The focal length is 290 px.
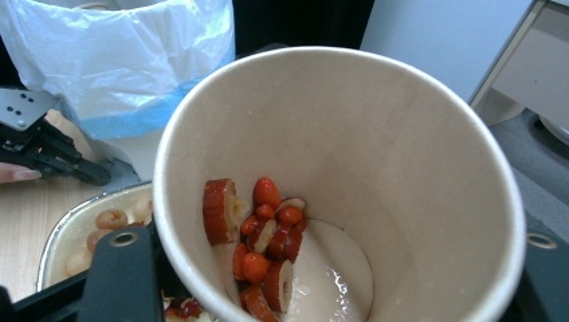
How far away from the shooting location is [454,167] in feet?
0.272

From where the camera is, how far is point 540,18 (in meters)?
1.062

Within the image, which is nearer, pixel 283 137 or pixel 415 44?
pixel 283 137

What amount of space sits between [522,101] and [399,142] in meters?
1.448

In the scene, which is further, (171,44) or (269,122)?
(171,44)

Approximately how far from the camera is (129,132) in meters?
0.299

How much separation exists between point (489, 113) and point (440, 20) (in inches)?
20.66

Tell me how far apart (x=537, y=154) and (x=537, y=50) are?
0.599 m

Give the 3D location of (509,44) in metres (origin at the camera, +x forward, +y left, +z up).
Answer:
(1.156, -0.901, 0.463)

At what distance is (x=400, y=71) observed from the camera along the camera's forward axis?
91mm

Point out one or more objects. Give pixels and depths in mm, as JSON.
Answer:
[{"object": "cup", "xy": [403, 167], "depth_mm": 106}]

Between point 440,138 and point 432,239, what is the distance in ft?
0.101

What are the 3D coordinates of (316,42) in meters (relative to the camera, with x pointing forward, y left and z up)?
(1.688, -0.187, 0.687)

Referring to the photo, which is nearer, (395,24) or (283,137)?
(283,137)

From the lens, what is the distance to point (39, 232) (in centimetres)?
35.6

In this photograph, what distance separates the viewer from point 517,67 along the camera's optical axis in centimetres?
116.5

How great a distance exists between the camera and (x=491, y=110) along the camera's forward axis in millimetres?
1450

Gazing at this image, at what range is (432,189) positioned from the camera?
91mm
